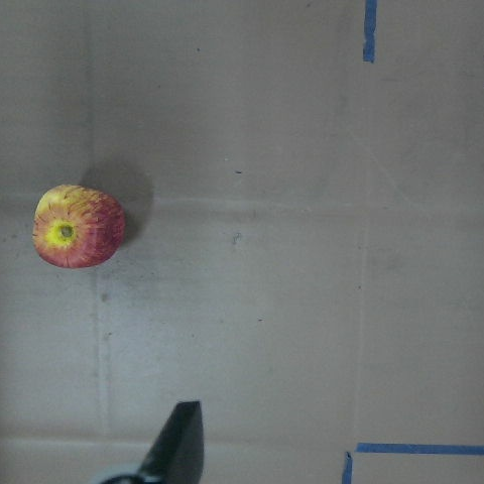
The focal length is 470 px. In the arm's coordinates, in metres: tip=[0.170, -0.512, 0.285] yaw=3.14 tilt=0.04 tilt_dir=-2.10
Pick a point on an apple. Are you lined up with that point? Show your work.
Apple: pixel (79, 227)
Where the gripper would land: (317, 282)
Error right in the image: about -0.190 m
Error up in the image: about 0.061 m
Image right, in the arm's axes = (cos(yaw), sin(yaw)) = (cos(3.14), sin(3.14)) = (-1.000, 0.002)
Image up, in the arm's axes = (-sin(yaw), cos(yaw)) = (-0.002, -1.000)
Move = error right * image right + error up * image up = -0.190 * (-1.000, 0.002) + 0.061 * (-0.002, -1.000) = (0.190, -0.061) m
Goal = tip + move = (0.170, -0.512) + (0.190, -0.061) = (0.360, -0.573) m
Distance to move = sqrt(0.190^2 + (-0.061)^2) = 0.200 m
Lined up (within 0.02 m)? 0.200 >= 0.02, so no
